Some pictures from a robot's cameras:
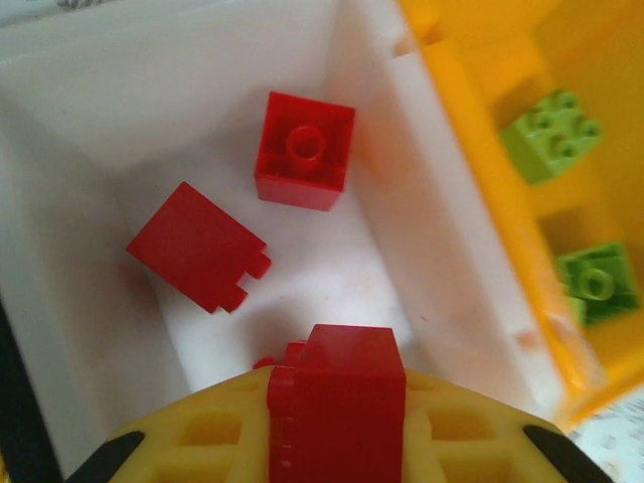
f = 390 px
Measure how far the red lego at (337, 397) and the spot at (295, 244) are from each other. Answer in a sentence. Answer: My estimate is 11.4 cm.
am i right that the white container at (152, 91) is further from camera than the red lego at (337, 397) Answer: yes
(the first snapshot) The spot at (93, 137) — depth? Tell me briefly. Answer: 13.5 cm.
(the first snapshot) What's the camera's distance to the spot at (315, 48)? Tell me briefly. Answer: About 13.3 cm.
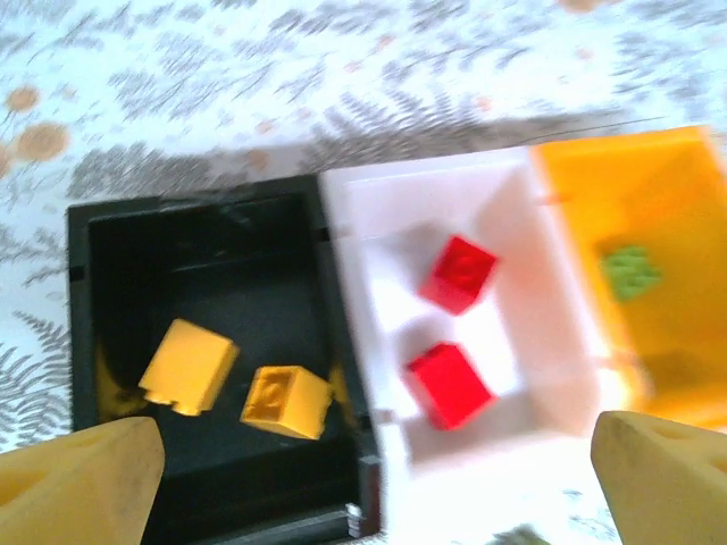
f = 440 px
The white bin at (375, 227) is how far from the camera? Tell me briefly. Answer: 28.4 cm, roughly.
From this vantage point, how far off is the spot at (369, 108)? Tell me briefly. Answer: 33.8 cm or so.
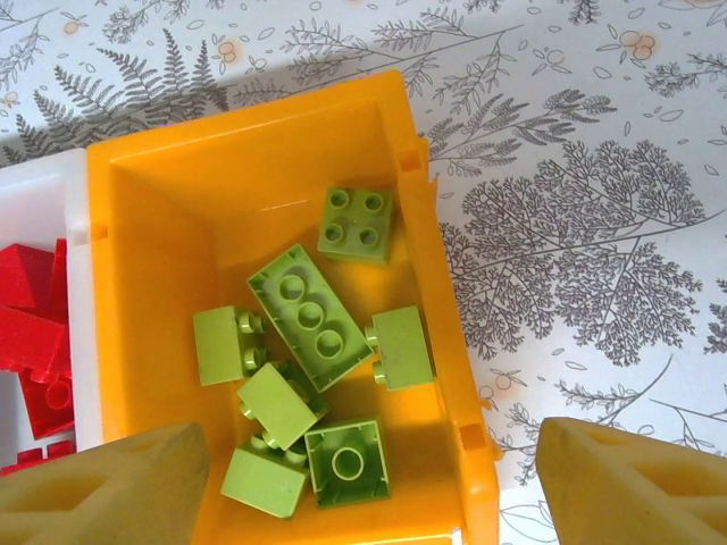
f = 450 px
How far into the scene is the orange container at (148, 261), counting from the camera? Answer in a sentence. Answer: Its depth is about 17.1 cm.
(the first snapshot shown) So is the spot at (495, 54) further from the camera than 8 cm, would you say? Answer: yes
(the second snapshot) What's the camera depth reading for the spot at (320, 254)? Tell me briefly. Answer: Roughly 21.1 cm from the viewpoint.
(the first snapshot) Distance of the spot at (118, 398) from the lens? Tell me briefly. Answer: Close to 10.6 cm.
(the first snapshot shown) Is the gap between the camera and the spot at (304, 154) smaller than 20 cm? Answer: yes
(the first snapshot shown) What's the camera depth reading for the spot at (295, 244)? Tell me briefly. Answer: About 17.4 cm.
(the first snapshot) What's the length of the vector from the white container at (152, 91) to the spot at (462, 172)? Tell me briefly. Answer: About 9.9 cm.
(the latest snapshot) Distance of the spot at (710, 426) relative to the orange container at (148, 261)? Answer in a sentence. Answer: I get 24.4 cm.
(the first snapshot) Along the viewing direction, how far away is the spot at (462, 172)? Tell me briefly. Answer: Approximately 10.5 cm.
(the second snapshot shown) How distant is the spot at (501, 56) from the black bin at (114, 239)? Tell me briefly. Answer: Looks like 33.0 cm.
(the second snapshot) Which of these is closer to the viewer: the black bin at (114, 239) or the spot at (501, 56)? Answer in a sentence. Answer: The nearer one is the black bin at (114, 239).
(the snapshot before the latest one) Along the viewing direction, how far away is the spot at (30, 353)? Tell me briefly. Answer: Approximately 25.3 cm.
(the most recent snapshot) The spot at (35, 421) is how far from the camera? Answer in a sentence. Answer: Its depth is about 20.5 cm.
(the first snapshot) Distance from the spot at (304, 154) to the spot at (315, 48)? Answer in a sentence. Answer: I get 3.6 cm.
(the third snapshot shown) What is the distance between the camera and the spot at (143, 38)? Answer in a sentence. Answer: The depth is 26.4 cm.
